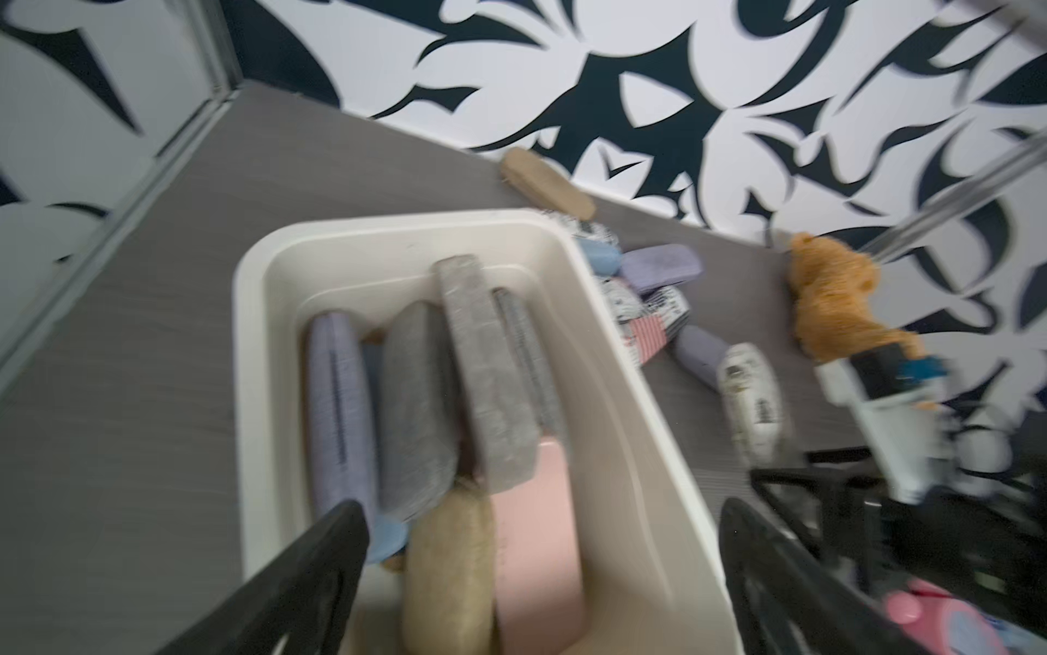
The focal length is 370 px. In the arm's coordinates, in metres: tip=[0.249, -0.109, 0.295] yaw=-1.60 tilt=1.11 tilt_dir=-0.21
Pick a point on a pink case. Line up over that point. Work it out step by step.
Pink case: pixel (540, 599)
Going straight down, the gripper lands at: (439, 560)
Gap right in the image ≈ 0.082 m
Gap up in the image ≈ -0.020 m
Image right, in the arm's axes = (cos(yaw), sin(yaw)) = (cos(-1.60), sin(-1.60)) = (-0.029, -1.000)
Image up, in the arm's axes = (-sin(yaw), cos(yaw)) = (1.000, -0.029)
Move = gap right × image right + gap up × image up = 0.082 × (-0.029, -1.000) + (-0.020) × (1.000, -0.029) = (-0.022, -0.081) m
Target = tip + move = (0.249, -0.109) + (-0.022, -0.081) = (0.227, -0.190) m
Length of the move = √((-0.022)² + (-0.081)²) = 0.084 m
Lined up before the move (within 0.02 m)? 0.084 ≥ 0.02, so no
